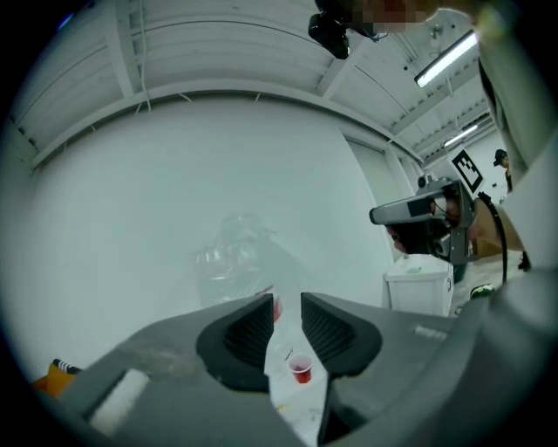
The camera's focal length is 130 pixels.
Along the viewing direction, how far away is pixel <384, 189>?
58.9 in.

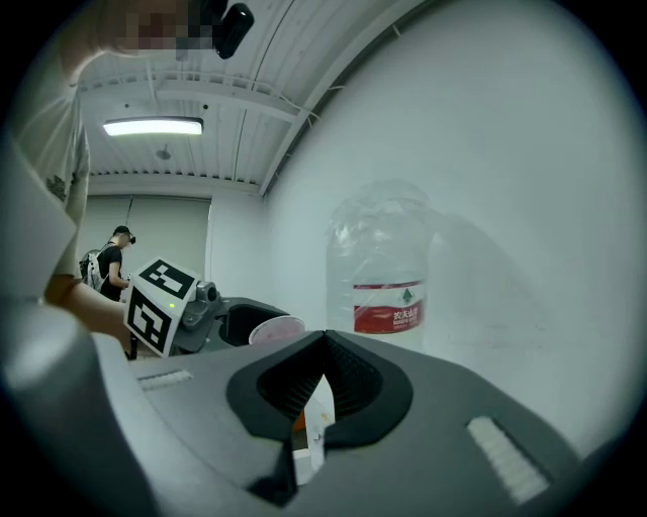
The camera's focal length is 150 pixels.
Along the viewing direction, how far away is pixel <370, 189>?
13.9 in.

